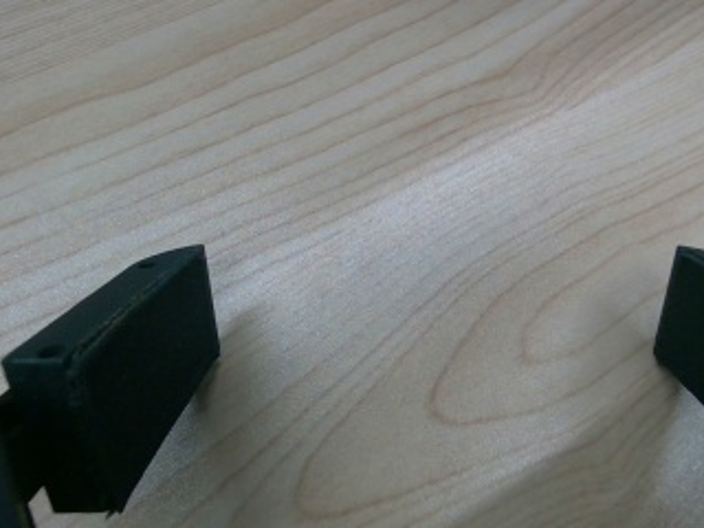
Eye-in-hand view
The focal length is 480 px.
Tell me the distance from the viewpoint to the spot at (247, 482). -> 0.10 m
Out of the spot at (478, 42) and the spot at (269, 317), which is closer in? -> The spot at (269, 317)
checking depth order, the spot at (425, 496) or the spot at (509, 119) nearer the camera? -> The spot at (425, 496)
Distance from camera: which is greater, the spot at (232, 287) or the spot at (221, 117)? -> The spot at (221, 117)
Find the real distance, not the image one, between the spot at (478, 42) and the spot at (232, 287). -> 0.10 m
